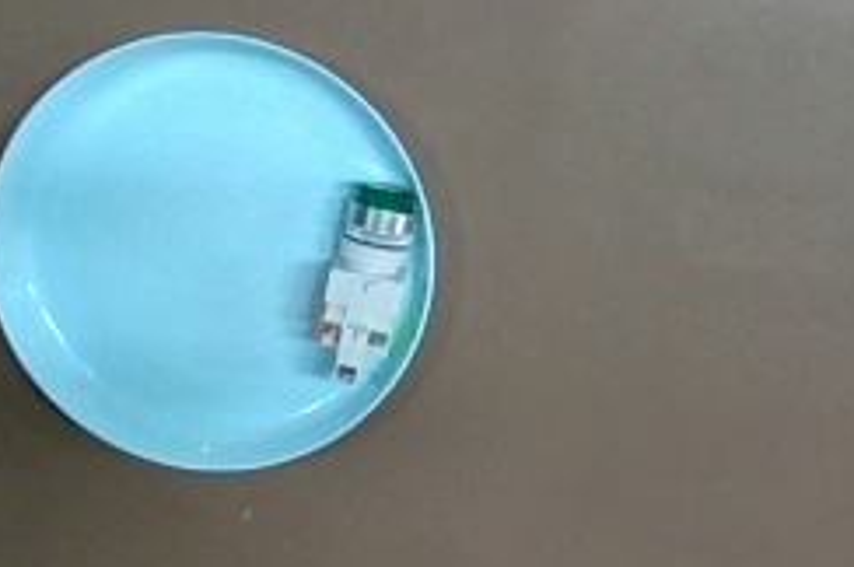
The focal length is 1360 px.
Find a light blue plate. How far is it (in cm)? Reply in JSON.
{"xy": [173, 183], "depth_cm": 56.7}
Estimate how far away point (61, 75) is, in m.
0.56
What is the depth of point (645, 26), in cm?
56.1
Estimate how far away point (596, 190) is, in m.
0.57
